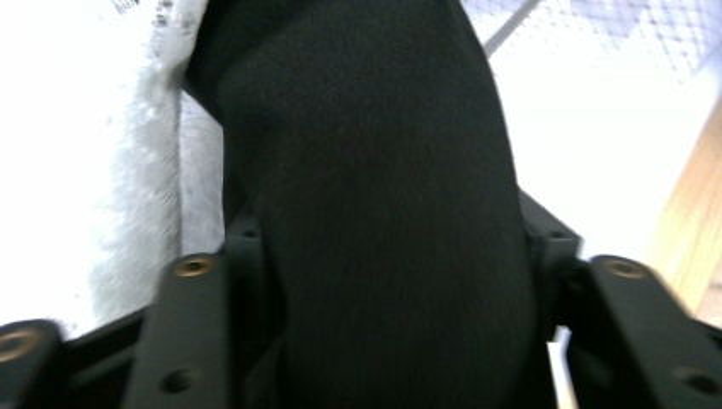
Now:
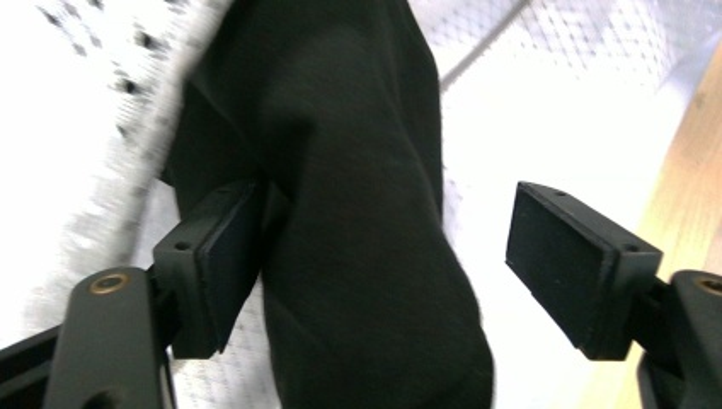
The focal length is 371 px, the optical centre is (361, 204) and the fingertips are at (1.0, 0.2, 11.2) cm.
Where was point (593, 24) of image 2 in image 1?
[629, 4]
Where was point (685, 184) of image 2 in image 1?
[709, 173]
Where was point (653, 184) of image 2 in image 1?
[681, 170]
